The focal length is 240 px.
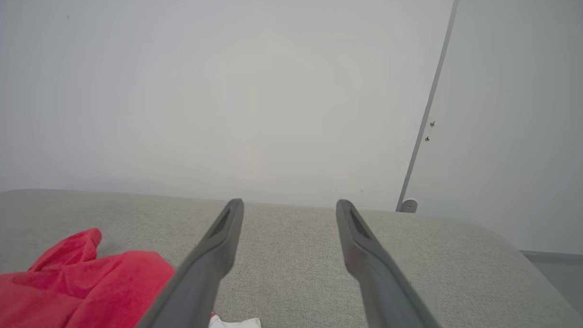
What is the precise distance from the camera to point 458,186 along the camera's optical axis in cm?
64.0

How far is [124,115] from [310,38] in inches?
18.59

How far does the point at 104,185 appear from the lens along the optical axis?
0.66 meters

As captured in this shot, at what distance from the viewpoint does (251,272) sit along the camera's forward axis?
0.974ft

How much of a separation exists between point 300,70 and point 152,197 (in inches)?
15.57

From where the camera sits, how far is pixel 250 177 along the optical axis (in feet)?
2.00

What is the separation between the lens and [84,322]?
19.1 cm

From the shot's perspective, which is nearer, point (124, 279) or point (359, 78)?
point (124, 279)

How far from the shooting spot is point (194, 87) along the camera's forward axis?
524 mm

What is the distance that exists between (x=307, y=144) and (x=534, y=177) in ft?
1.99

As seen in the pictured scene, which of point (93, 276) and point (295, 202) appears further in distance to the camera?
point (295, 202)

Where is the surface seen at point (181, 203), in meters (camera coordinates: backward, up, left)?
(-0.444, -0.076, 0.209)

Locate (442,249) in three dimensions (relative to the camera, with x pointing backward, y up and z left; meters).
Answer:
(-0.357, -0.129, -0.227)

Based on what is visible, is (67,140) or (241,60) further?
(67,140)

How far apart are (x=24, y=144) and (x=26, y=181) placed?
136 mm

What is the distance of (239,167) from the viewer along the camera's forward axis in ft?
1.96

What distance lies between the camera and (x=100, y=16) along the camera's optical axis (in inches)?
18.77
